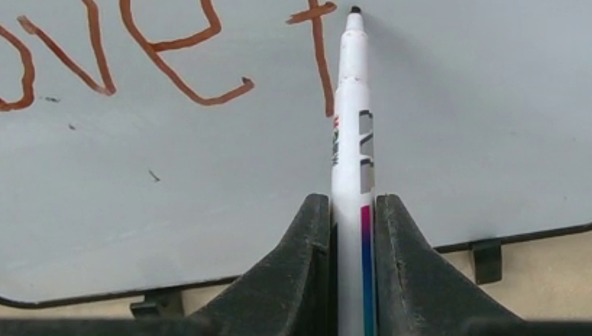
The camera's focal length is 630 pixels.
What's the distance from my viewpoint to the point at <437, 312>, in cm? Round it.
About 8 cm.
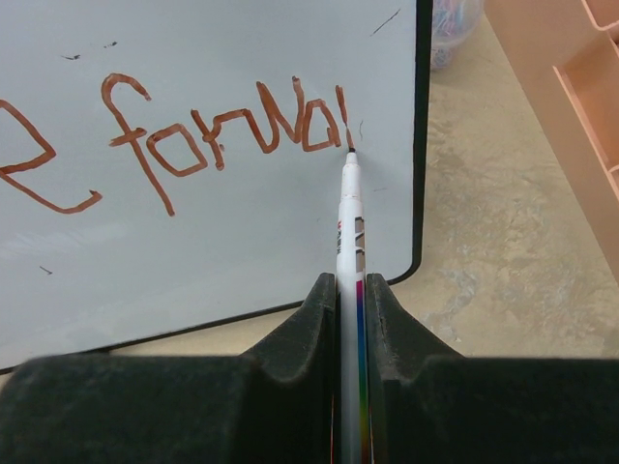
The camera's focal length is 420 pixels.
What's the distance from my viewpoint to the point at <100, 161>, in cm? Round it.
About 18 cm.
